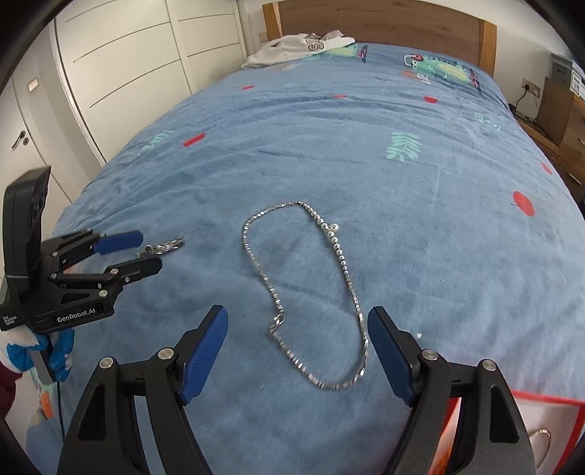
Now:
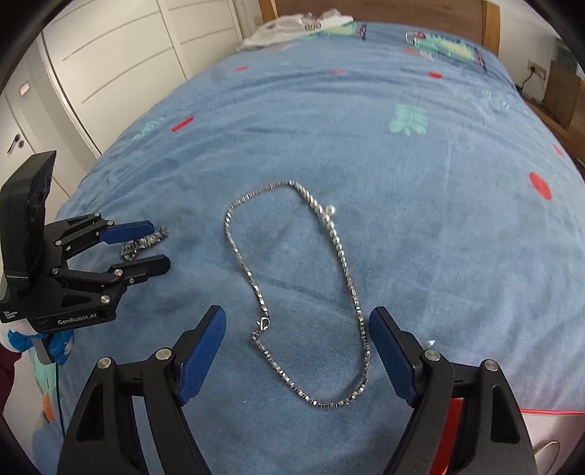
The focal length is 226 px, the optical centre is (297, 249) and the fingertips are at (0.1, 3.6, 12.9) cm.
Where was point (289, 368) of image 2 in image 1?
[301, 355]
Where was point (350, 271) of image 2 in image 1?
[350, 277]
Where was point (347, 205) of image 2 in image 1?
[348, 223]
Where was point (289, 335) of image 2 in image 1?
[300, 328]
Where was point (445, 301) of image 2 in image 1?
[430, 302]
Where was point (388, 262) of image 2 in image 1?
[382, 270]
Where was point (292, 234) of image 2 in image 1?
[302, 246]
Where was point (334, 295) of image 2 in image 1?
[338, 297]
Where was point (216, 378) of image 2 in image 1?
[234, 367]
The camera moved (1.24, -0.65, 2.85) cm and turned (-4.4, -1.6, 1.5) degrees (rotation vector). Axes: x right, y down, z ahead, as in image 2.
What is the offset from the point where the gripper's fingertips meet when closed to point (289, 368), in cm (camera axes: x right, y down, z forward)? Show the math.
Same point in image 1: (301, 355)
Lens distortion: large, but it has little effect on this depth
Without the rotation = (301, 355) rotated by (4.4, 1.6, -1.5) degrees = (310, 334)
Disparity in y = 334 - 368 = -34 px
Pixels from centre = 334 - 249 = 85 px
Depth = (focal length × move down - pixels from centre × move ahead) / disparity = (226 × (-0.65) - 85 × 2.85) / (-34) = (-146.9 - 242.25) / (-34) = -389.15 / (-34) = 11.4 cm
Right of the camera ≈ -0.4 cm
Down from the camera ≈ 6.6 cm
From the fingertips = (right, down, depth) - fingertips = (-0.4, 6.6, 11.4) - (0.1, 3.6, 12.9) = (-0.5, 3.0, -1.5) cm
Would the fingertips close on that exact spot? no
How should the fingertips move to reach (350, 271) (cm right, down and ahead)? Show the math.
Same point in image 1: (350, 277)
Lens distortion: small
Without the rotation = (350, 277) rotated by (4.4, 1.6, -1.5) degrees = (357, 258)
Disparity in y = 258 - 271 = -13 px
Pixels from centre = 258 - 249 = 9 px
Depth = (focal length × move down - pixels from centre × move ahead) / disparity = (226 × (-0.65) - 9 × 2.85) / (-13) = (-146.9 - 25.65) / (-13) = -172.55 / (-13) = 13.3 cm
Right of the camera = (x - centre x) × depth / focal length = (350 - 297) × 13.3 / 226 = 3.1 cm
Down from the camera = (y - centre y) × depth / focal length = (271 - 249) × 13.3 / 226 = 1.3 cm
From the fingertips = (right, down, depth) - fingertips = (3.1, 1.3, 13.3) - (0.1, 3.6, 12.9) = (3.0, -2.3, 0.4) cm
Would the fingertips close on that exact spot? no
